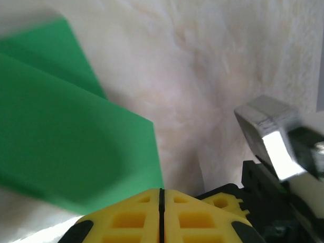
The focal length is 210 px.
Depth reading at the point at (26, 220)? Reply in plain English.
About 9.0 cm.
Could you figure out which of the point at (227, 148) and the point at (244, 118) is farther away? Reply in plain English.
The point at (227, 148) sits farther back.
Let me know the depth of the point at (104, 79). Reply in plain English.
11.2 cm.
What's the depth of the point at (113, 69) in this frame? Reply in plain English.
The camera is 11.5 cm from the point at (113, 69).
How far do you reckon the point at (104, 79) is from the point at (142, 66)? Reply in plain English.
About 2.8 cm apart.
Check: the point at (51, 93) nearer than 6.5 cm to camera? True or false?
False
